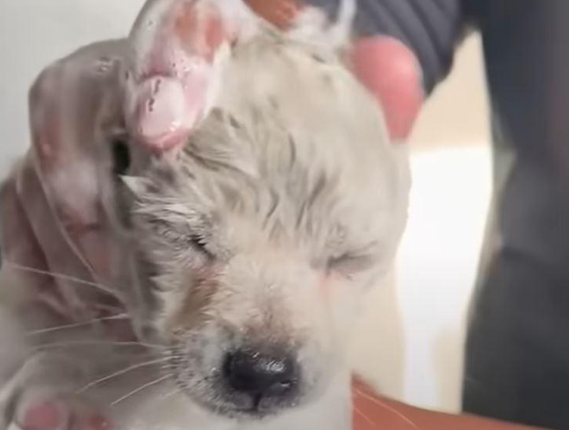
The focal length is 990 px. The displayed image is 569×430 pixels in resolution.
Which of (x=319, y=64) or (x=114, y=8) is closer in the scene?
(x=319, y=64)

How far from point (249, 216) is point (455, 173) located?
28 centimetres

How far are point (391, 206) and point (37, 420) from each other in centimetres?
12

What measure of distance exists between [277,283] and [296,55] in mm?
55

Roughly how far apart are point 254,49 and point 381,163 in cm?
4

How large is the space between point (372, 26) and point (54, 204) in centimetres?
12

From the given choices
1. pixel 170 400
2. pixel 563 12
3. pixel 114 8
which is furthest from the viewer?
pixel 114 8

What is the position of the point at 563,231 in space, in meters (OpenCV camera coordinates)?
(0.13, 0.01, 0.46)

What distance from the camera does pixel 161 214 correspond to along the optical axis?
22cm

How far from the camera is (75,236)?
0.26 m

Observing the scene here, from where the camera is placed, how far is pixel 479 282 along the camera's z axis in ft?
1.66

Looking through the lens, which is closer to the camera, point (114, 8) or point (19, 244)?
point (19, 244)

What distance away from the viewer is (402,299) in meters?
0.48

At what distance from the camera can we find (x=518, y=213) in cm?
48

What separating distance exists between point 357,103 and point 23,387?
13 cm

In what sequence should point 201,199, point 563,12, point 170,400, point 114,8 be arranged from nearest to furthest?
1. point 201,199
2. point 170,400
3. point 563,12
4. point 114,8

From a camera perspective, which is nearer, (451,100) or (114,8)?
(451,100)

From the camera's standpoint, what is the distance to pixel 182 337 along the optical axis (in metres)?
0.23

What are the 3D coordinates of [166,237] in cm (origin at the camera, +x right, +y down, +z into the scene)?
(-3, 1, 23)

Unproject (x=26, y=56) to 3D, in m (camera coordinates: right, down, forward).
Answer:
(-0.18, -0.11, 0.68)

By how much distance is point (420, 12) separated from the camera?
408 mm

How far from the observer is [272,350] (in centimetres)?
22

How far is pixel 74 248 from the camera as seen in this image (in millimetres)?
268
